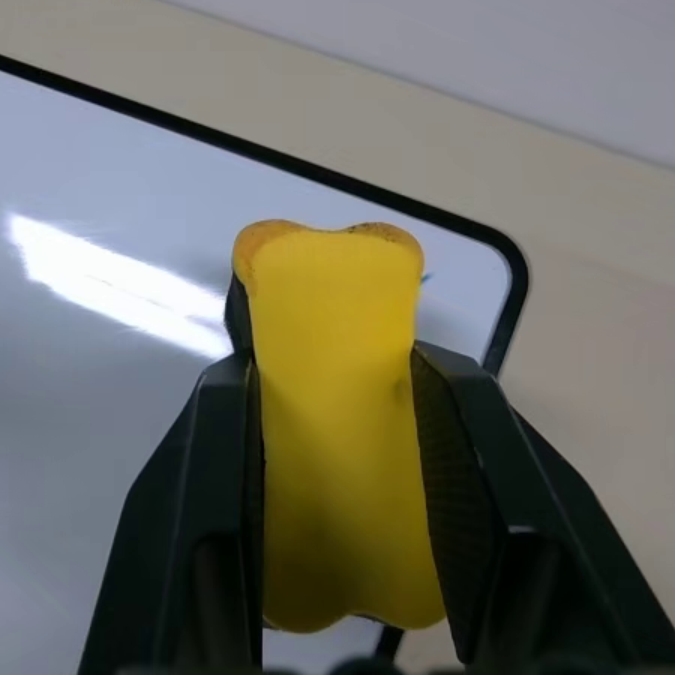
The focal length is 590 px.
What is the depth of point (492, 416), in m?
0.074
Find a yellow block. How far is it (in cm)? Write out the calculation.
Location: (336, 449)
Endpoints: (327, 229), (350, 614)
Span in pixels = √((350 − 327)² + (614 − 229)²) = 386 px
Physical span ≈ 6.1 cm
Distance = focal length × physical span ÷ span in pixels = 590 × 6.1 ÷ 386 = 9.3 cm
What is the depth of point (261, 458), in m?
0.083
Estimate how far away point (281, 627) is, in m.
0.085
